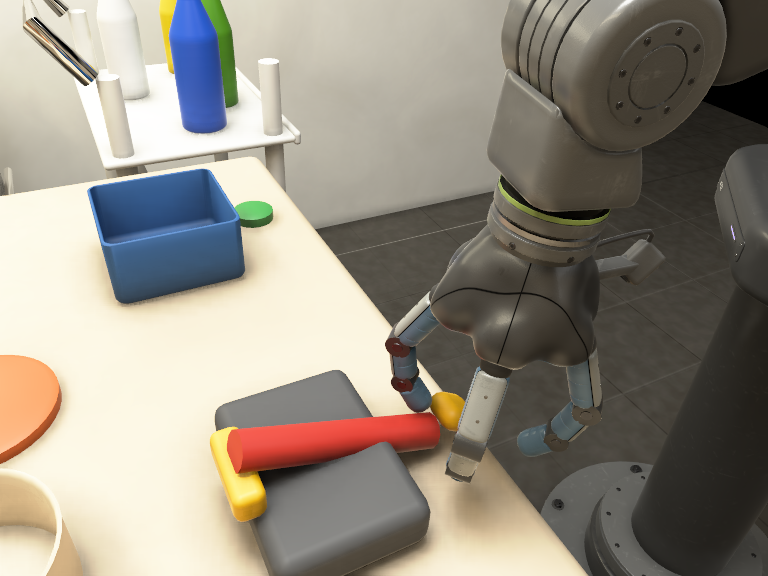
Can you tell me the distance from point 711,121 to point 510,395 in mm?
2456

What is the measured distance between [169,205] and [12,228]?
0.559 ft

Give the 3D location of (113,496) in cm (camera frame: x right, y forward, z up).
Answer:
(-17.6, 40.9, -13.6)

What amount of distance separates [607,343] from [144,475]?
1.590 meters

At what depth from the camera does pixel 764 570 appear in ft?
3.944

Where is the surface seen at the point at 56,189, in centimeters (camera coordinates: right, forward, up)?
(-38.5, 74.0, 11.6)

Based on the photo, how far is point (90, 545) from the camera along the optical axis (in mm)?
381

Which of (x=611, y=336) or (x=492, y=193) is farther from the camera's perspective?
(x=492, y=193)

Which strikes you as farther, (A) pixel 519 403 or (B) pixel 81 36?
(A) pixel 519 403

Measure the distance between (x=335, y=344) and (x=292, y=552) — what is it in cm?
21.6

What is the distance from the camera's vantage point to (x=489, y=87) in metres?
2.246

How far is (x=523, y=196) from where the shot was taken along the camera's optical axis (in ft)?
0.982

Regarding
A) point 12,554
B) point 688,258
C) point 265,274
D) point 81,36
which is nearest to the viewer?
point 12,554

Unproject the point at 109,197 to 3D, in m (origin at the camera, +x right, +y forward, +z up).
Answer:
(-0.273, 0.626, 0.090)

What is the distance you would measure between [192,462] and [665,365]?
5.204ft

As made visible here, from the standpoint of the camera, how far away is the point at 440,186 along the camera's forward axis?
2394mm

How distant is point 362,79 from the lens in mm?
2002

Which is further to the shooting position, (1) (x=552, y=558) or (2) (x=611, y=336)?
(2) (x=611, y=336)

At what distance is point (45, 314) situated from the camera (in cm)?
55.5

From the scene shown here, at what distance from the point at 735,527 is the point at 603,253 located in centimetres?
131.0

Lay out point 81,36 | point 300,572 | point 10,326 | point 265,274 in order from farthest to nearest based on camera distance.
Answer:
point 81,36
point 265,274
point 10,326
point 300,572

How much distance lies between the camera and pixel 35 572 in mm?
363

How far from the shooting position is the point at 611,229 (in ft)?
7.635
